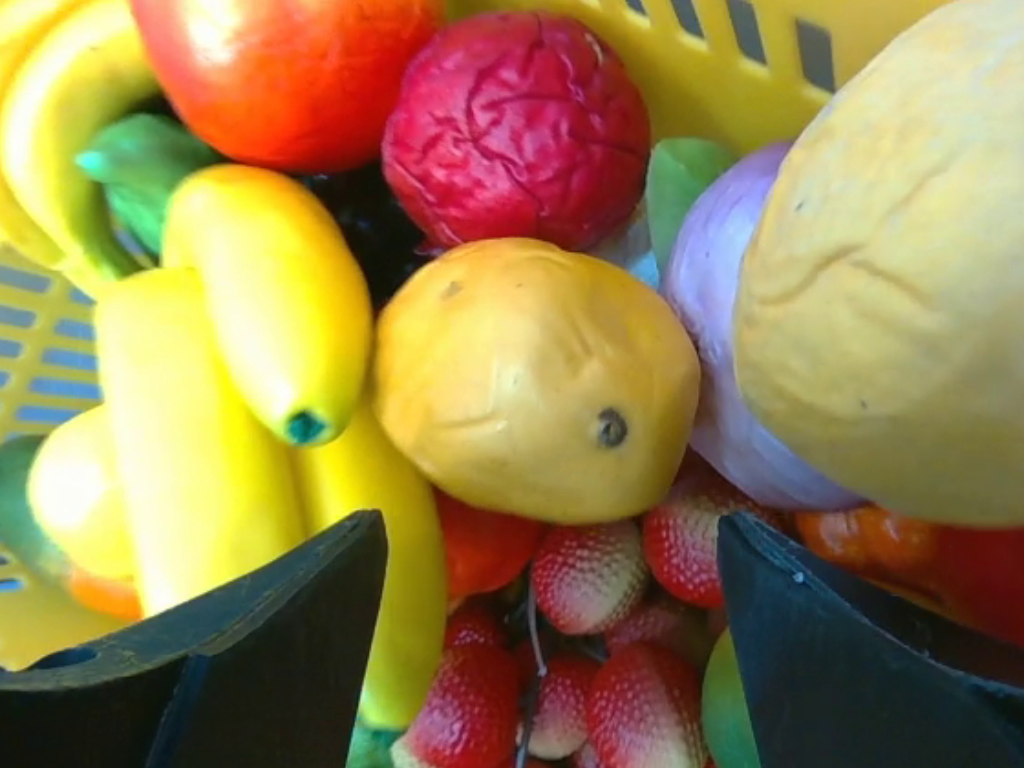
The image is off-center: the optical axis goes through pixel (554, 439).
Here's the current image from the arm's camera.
> What is the position of the food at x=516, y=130 in inches, measured from the camera along the axes x right, y down, z forward?
[-0.3, -2.7, 6.4]
